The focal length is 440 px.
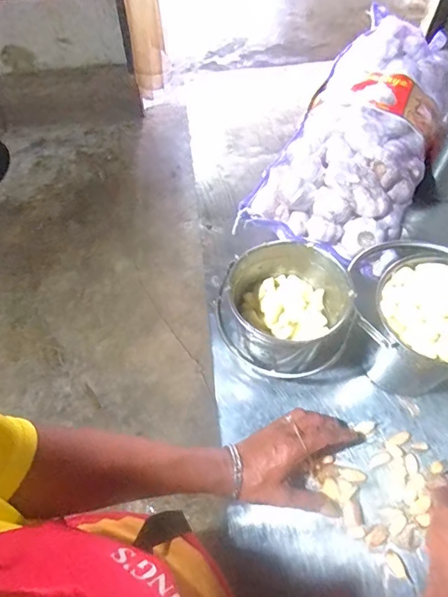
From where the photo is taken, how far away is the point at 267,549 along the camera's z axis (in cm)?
48.3

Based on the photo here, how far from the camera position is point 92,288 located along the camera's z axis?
156.6cm

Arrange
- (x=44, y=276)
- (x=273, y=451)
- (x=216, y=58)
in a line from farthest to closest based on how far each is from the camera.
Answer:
(x=216, y=58) → (x=44, y=276) → (x=273, y=451)

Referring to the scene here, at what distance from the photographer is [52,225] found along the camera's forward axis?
1.72 m

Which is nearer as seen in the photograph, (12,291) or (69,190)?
(12,291)

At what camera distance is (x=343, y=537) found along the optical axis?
485mm

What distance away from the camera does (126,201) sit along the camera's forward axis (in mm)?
1842

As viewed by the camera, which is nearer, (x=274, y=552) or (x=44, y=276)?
(x=274, y=552)

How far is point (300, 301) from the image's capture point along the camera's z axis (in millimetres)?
553

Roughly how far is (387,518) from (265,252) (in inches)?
12.94

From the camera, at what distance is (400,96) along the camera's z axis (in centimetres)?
65.5

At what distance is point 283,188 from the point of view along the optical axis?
617 millimetres

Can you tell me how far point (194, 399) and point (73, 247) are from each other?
77.6 cm

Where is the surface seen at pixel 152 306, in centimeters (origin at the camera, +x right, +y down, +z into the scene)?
(-26.0, 3.2, 157.9)

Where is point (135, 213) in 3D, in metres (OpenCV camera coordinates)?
(-0.364, -0.347, 1.803)

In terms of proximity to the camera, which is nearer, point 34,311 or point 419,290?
point 419,290

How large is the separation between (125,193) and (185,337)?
74.4 cm

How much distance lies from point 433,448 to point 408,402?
0.197 feet

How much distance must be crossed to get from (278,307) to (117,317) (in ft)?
3.54

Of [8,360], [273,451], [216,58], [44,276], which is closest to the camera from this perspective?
[273,451]

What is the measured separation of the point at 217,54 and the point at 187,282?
4.638ft

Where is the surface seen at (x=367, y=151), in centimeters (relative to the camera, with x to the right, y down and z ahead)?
(19.0, -19.6, 61.1)

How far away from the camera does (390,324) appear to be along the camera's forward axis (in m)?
0.48
